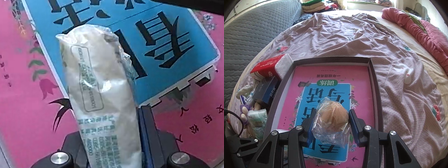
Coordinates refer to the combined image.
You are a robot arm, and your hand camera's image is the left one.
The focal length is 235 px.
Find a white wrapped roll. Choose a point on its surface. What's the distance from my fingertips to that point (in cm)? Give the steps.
Where the fingertips would meet: pixel (121, 114), depth ≈ 13.1 cm
White wrapped roll: pixel (103, 114), depth ≈ 8.1 cm
Forward = object depth − fingertip depth = 8.1 − 13.1 = -5.0 cm
Right of the fingertips ≈ -0.6 cm
Down from the fingertips ≈ -1.3 cm
Distance = √(forward² + right² + down²) = √((-5.0)² + (-0.6)² + (-1.3)²) = 5.2 cm
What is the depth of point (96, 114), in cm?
8.1
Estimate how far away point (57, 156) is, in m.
0.08
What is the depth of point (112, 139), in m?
0.08
